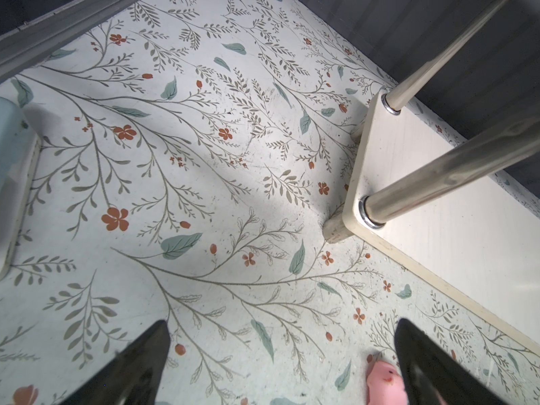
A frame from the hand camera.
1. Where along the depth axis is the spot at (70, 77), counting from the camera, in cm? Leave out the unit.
21.0
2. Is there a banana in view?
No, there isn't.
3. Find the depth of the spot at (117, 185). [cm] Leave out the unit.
19.2
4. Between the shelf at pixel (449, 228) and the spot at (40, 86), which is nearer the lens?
spot at (40, 86)
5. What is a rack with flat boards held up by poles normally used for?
Storing or displaying things
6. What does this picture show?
A white surface with a floral pattern, seen from above, with a pale rack on metal poles at the right and a small pink object near the bottom edge.
